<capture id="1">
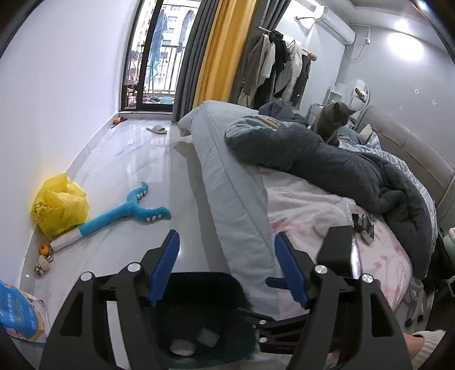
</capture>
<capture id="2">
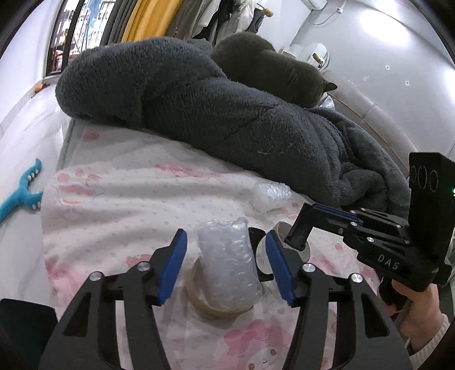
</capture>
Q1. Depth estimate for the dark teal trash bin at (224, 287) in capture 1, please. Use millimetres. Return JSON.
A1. {"estimate_mm": 384}

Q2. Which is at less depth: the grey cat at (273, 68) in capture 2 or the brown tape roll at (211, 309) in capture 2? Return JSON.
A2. {"estimate": "brown tape roll"}

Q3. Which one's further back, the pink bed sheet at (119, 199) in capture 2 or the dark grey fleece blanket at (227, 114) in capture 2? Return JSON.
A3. {"estimate": "dark grey fleece blanket"}

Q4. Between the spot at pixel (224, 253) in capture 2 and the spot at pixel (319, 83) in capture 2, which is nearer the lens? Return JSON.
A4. {"estimate": "spot at pixel (224, 253) in capture 2"}

